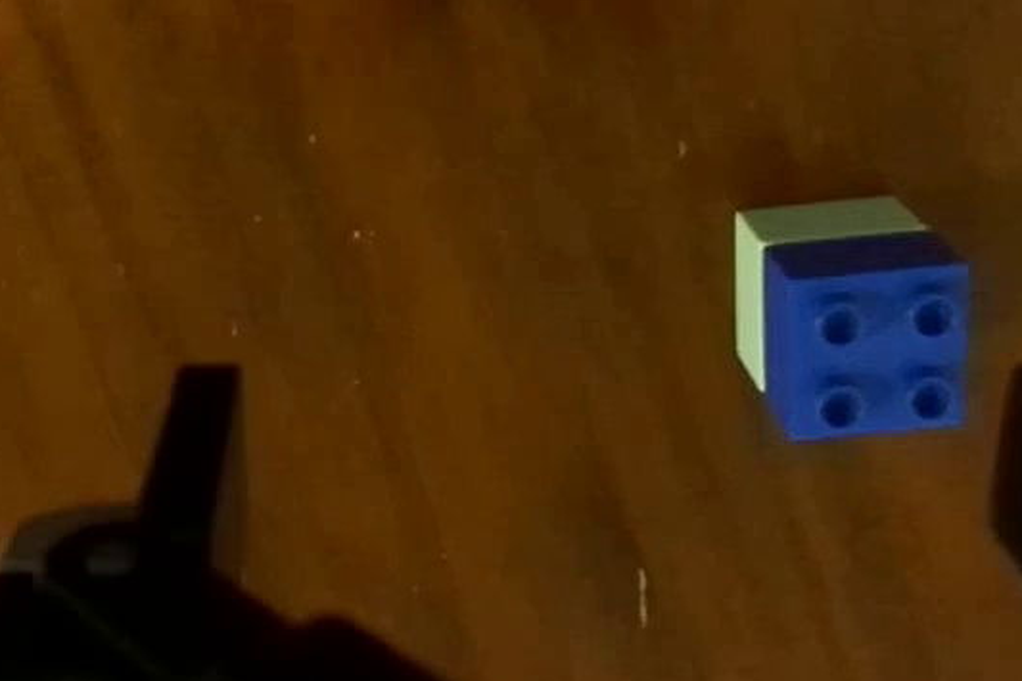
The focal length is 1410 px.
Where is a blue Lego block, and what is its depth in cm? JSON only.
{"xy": [861, 290], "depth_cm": 25.2}
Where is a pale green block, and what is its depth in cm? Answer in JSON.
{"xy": [767, 229], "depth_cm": 27.8}
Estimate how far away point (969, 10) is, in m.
0.28
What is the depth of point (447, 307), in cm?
29.9
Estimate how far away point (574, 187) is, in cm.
28.9
